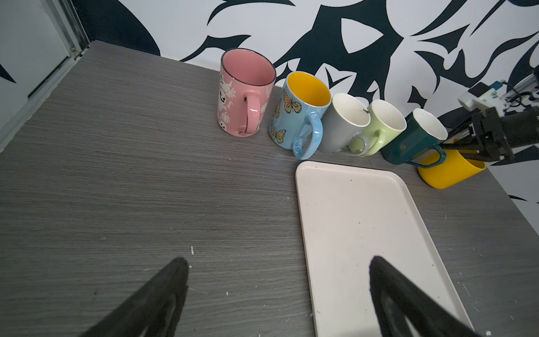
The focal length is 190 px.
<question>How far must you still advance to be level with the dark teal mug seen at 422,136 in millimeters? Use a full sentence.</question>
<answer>Along the gripper's pointing direction, the dark teal mug seen at 422,136 lies ahead of the fingertips by 306 mm.</answer>
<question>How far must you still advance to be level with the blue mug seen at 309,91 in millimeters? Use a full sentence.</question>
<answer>Along the gripper's pointing direction, the blue mug seen at 309,91 lies ahead of the fingertips by 307 mm.</answer>
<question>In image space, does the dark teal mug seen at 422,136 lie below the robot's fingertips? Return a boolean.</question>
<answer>False.</answer>
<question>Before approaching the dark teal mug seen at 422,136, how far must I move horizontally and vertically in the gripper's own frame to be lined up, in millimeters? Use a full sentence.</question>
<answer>Aligning the claw with the dark teal mug seen at 422,136 in the gripper's own frame takes 303 mm to the right and 43 mm down.</answer>
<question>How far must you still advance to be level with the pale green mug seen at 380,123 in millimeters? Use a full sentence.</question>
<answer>Along the gripper's pointing direction, the pale green mug seen at 380,123 lies ahead of the fingertips by 290 mm.</answer>
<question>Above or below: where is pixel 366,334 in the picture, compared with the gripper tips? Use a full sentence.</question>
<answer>Pixel 366,334 appears below the gripper tips in the picture.</answer>
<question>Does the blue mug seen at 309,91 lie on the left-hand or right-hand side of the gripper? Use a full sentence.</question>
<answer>Measured against the claw, the blue mug seen at 309,91 lies right.</answer>
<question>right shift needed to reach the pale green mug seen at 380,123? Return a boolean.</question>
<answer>true</answer>
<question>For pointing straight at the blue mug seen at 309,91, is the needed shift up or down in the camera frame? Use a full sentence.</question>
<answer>To aim directly at the blue mug seen at 309,91, the end effector must shift, in its own camera frame, up.</answer>
